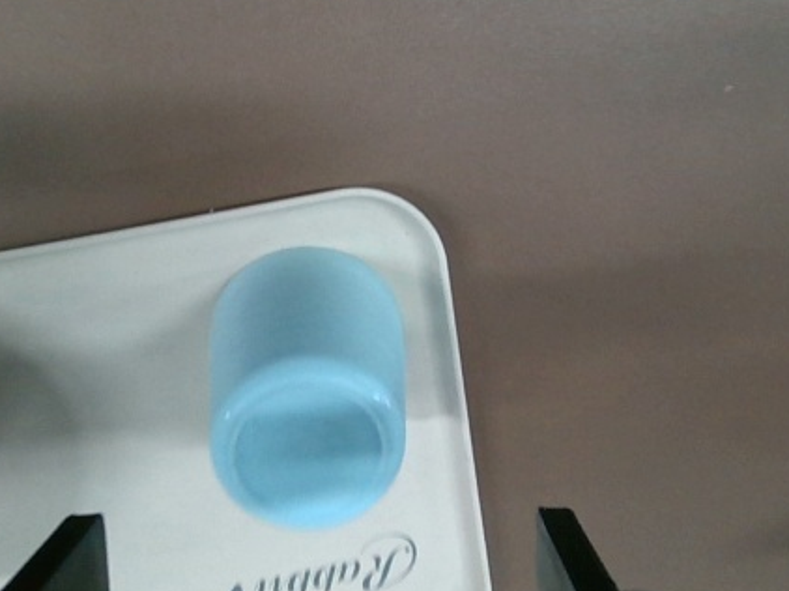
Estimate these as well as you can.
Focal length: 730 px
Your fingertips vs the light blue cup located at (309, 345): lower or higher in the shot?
lower
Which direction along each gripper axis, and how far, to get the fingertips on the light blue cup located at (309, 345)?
left: 7 millimetres, up: 31 millimetres, forward: 45 millimetres
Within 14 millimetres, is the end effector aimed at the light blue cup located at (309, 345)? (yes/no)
no
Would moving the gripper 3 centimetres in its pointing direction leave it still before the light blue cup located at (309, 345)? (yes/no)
yes
